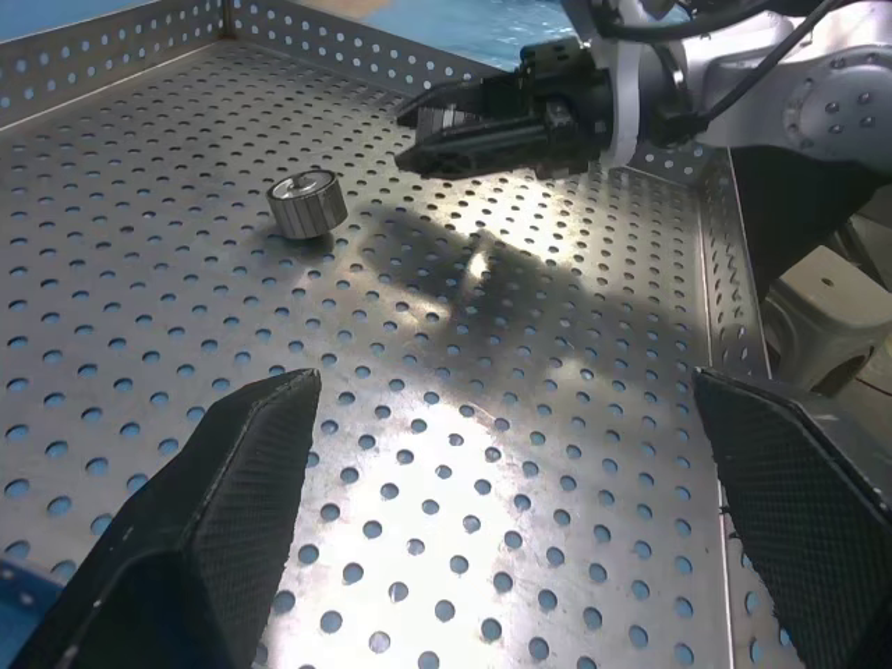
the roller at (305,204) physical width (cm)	3
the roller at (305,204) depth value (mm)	260
